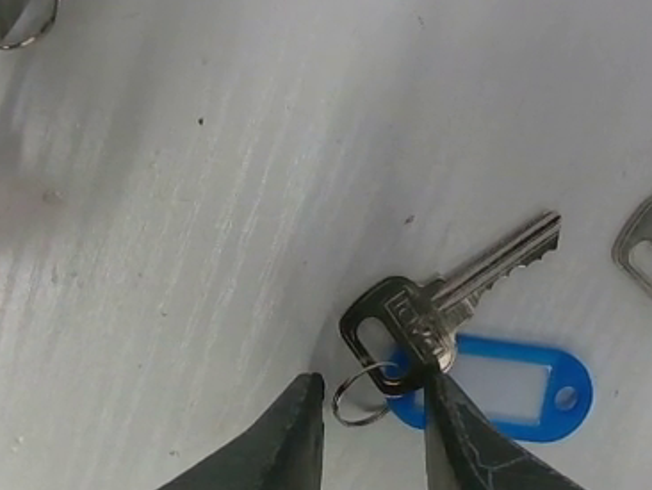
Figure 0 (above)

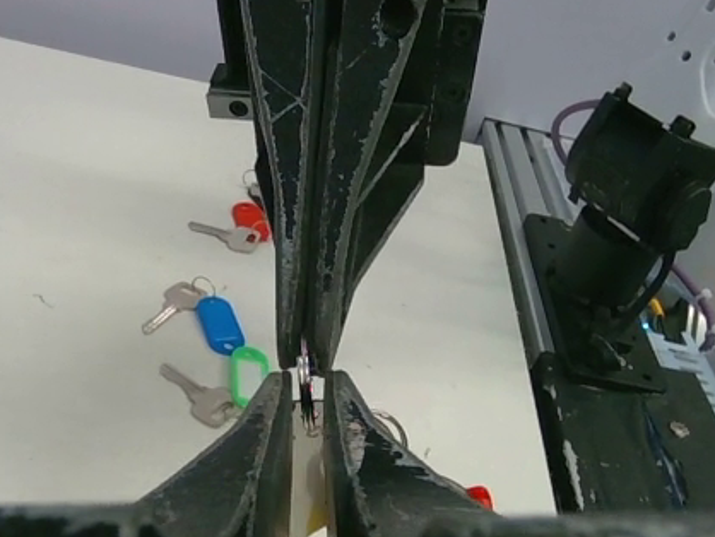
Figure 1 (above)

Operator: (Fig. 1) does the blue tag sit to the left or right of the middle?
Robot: left
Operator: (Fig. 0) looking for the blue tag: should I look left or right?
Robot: right
